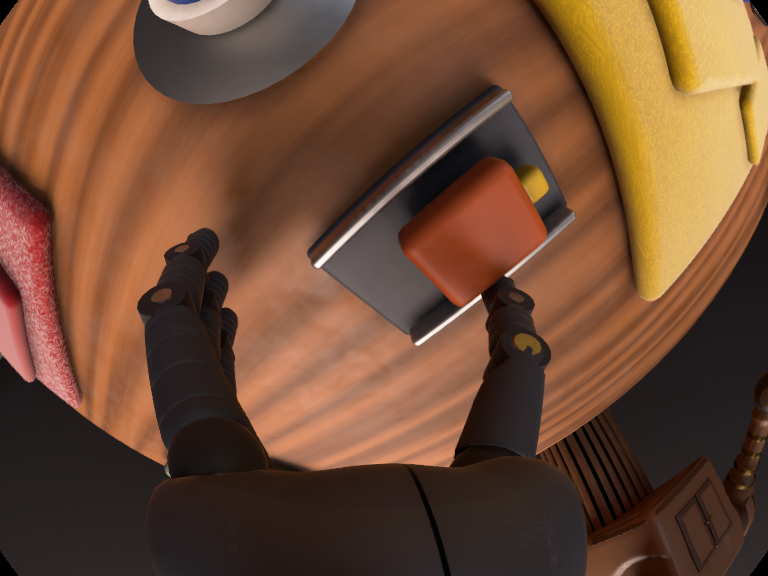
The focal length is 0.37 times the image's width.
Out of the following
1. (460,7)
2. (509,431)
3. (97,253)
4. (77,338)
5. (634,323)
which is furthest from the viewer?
(634,323)

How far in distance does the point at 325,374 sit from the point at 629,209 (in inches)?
10.36

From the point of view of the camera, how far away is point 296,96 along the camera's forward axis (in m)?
0.109

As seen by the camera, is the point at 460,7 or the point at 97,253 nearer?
the point at 460,7

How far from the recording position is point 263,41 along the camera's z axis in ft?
0.265

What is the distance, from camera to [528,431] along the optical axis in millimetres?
61

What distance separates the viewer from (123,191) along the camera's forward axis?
0.372 ft

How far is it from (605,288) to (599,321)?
4.4 cm

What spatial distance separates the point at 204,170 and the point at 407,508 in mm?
163

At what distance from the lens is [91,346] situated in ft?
0.567

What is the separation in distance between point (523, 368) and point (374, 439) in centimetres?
25.2

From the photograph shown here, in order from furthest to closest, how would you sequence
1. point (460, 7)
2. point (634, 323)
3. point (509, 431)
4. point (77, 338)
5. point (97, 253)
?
1. point (634, 323)
2. point (77, 338)
3. point (97, 253)
4. point (460, 7)
5. point (509, 431)

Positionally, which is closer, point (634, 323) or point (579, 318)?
point (579, 318)

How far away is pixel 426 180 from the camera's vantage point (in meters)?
0.132

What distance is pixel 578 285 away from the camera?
0.193 meters

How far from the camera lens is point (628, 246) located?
17.8 cm

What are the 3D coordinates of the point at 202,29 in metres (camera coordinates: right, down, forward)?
(-0.074, -0.105, 0.061)

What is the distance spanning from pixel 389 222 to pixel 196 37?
0.461 ft

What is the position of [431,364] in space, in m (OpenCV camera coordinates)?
(0.038, 0.062, 0.218)

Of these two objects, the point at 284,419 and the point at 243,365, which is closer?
the point at 243,365

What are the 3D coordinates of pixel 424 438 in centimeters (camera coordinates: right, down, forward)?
(4.7, 17.5, 29.2)

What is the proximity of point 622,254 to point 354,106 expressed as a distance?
0.786 ft

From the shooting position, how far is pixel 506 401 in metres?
0.070
